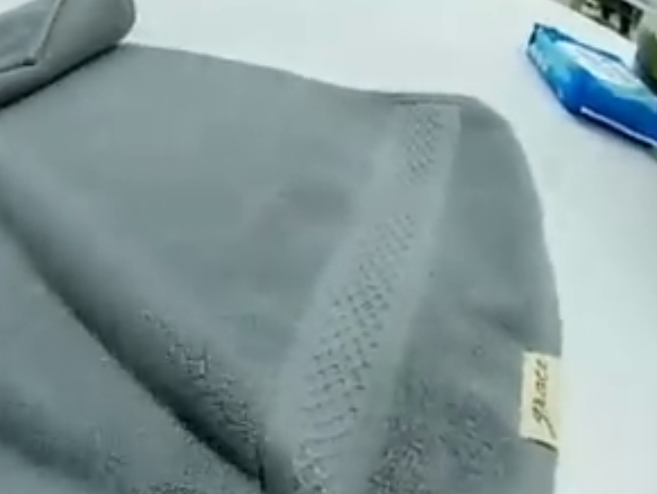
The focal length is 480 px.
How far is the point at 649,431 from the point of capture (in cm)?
14.7

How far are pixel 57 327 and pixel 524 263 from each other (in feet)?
0.570

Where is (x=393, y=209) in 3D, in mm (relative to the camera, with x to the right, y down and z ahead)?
(26, -15, 193)

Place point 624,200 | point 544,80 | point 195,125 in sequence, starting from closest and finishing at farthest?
point 195,125, point 624,200, point 544,80

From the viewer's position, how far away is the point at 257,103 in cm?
24.6

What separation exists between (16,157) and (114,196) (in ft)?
0.224

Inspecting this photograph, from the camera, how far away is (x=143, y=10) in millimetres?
380

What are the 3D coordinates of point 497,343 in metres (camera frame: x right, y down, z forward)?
(0.056, 0.031, 0.150)

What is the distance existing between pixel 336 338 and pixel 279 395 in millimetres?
26

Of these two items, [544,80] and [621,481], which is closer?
[621,481]

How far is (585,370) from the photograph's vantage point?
16.3 cm

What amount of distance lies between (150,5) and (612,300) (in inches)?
17.16

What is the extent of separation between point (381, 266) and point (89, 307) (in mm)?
101

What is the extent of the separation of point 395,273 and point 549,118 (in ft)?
0.791

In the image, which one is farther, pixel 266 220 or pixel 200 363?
pixel 266 220

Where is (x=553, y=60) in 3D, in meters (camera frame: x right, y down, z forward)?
(0.199, -0.178, 0.378)

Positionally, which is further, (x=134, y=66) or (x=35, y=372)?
(x=134, y=66)

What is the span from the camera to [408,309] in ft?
0.506

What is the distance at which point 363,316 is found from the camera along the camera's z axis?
15.1 centimetres

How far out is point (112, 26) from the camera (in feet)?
0.923

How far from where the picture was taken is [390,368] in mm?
137

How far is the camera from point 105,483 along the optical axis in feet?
0.343

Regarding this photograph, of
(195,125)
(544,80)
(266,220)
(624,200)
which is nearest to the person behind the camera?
(266,220)
